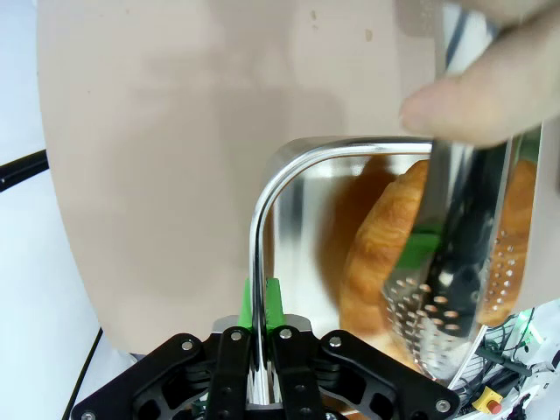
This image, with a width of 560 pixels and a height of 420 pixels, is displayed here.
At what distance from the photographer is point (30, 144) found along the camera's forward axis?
0.700 m

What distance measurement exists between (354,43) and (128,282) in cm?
38.6

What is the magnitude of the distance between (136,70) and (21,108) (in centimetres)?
73.5

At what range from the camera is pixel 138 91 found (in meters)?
0.290

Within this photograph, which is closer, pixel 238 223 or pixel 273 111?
pixel 273 111

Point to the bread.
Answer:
[383, 236]

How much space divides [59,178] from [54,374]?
910 millimetres

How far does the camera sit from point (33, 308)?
68.8cm

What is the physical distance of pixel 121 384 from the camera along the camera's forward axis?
0.265ft

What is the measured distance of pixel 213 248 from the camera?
14.19 inches

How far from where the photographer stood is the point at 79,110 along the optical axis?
29.3 cm

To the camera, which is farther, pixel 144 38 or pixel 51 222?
pixel 51 222

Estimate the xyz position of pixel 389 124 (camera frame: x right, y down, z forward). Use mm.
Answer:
(121, -96, 306)

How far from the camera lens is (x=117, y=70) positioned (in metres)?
0.279

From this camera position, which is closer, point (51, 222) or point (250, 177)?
point (250, 177)

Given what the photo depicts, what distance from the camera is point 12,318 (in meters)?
0.587

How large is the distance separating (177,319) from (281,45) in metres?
0.357

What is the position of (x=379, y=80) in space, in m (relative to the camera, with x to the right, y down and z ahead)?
(0.107, -0.137, 0.289)
